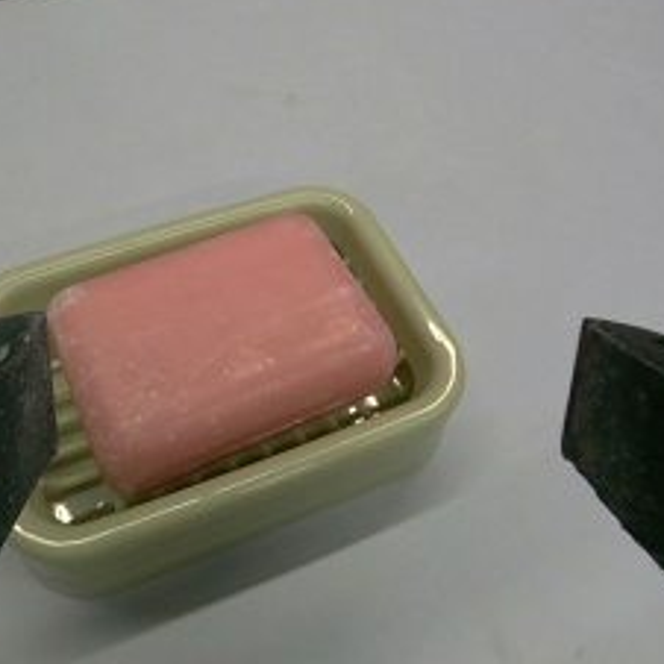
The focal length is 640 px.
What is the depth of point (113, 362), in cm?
14.8
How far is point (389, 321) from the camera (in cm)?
18.2
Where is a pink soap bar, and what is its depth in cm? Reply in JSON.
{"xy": [227, 339], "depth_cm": 15.3}
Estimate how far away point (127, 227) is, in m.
0.229
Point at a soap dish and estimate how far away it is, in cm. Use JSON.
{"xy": [98, 542], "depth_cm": 14.0}
